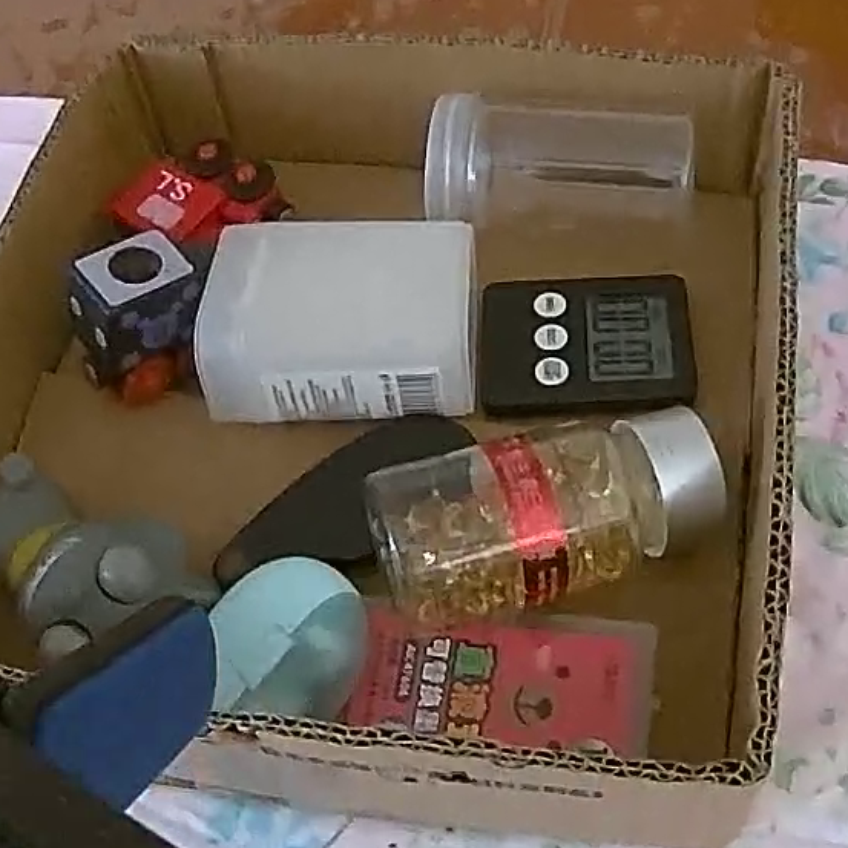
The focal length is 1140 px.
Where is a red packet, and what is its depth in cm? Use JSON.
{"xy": [511, 673], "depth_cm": 30.3}
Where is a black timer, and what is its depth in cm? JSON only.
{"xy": [588, 344], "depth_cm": 37.1}
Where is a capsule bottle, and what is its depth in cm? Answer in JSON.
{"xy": [542, 512], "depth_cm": 28.7}
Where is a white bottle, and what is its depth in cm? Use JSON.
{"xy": [338, 321], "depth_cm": 33.5}
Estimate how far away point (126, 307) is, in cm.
32.3
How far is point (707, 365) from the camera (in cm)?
37.8
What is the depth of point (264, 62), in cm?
40.0
